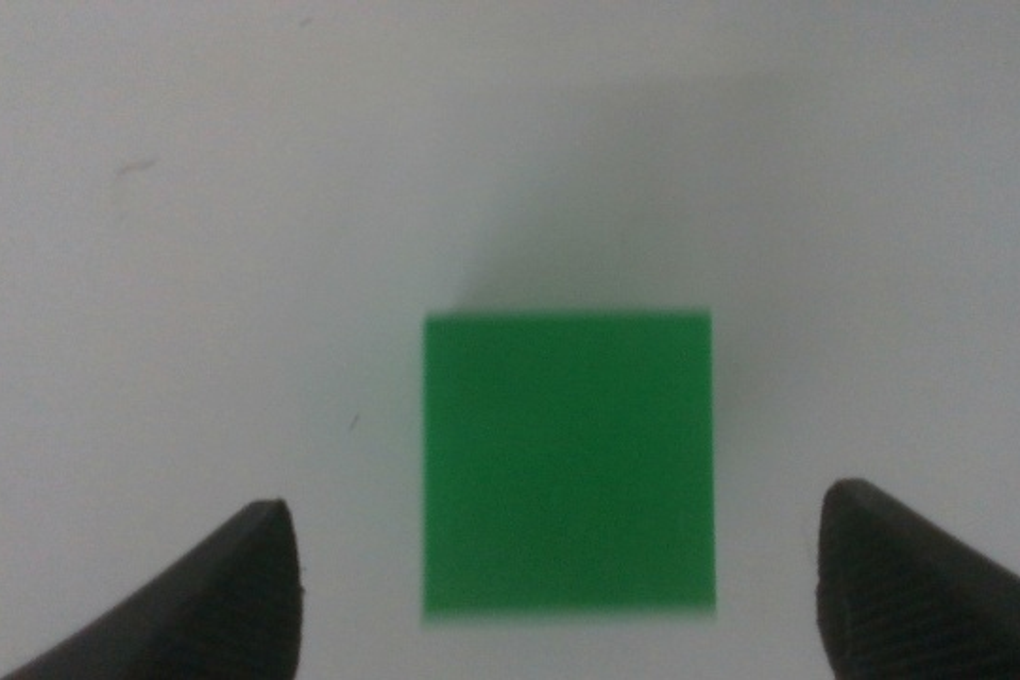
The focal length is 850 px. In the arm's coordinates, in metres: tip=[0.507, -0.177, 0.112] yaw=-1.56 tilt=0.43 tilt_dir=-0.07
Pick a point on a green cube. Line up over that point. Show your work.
Green cube: at (569, 465)
Spot straight below the gripper: (562, 514)
Gap right in the image ≈ 0.001 m
Gap up in the image ≈ 0.008 m
Image right, in the arm's axes = (cos(yaw), sin(yaw)) = (cos(-1.56), sin(-1.56)) = (0.011, -1.000)
Image up, in the arm's axes = (-sin(yaw), cos(yaw)) = (1.000, 0.011)
Move = gap right × image right + gap up × image up = 0.001 × (0.011, -1.000) + 0.008 × (1.000, 0.011) = (0.008, -0.001) m
New position = tip + move = (0.507, -0.177) + (0.008, -0.001) = (0.515, -0.178) m
Distance to move = √(0.008² + (-0.001)²) = 0.008 m
Lined up before moving (within 0.02 m)? 0.008 < 0.02, so yes
